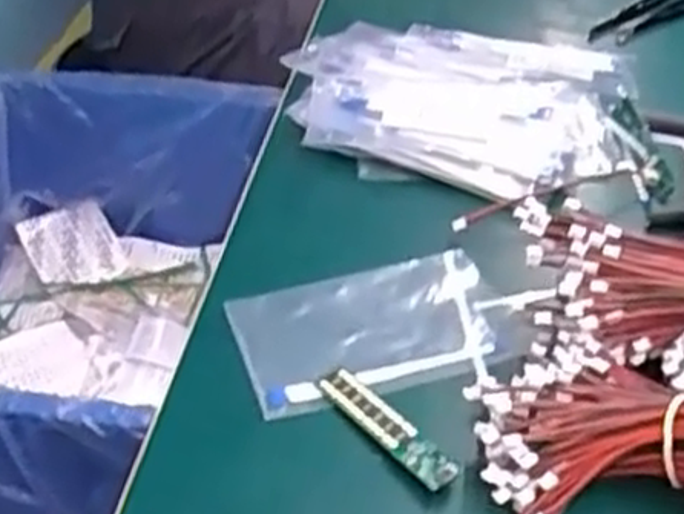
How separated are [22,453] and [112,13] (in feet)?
1.711

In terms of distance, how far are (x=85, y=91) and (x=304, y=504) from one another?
24.55 inches

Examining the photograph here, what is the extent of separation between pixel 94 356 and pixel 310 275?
40.0 cm

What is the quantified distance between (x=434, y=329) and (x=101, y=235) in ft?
1.857

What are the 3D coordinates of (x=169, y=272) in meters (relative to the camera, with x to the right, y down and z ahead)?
(-0.165, 0.015, 1.007)

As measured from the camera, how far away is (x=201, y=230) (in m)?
1.022

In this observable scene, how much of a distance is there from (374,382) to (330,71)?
243mm

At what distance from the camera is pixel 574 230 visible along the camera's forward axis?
0.475 metres

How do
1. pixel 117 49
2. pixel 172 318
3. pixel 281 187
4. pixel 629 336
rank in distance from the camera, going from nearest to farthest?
pixel 629 336 → pixel 281 187 → pixel 172 318 → pixel 117 49

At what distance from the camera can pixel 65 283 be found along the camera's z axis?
97.7cm

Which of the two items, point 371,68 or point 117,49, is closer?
point 371,68

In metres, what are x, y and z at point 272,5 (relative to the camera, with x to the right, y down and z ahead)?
(-0.070, -0.253, 1.054)

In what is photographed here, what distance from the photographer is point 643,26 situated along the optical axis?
746mm

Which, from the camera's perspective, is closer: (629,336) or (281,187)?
(629,336)

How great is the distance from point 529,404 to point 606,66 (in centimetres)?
33.2

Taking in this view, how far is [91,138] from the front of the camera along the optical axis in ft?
3.236

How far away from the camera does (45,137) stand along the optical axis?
991 mm

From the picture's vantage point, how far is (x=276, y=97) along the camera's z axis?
36.24 inches

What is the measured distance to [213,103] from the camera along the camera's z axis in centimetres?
94.4

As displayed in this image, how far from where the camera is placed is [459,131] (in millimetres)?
608

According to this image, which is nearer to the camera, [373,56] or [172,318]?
[373,56]

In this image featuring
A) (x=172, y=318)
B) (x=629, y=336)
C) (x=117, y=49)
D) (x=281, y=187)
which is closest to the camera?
(x=629, y=336)

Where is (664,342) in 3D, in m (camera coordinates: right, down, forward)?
(0.144, 0.038, 0.469)
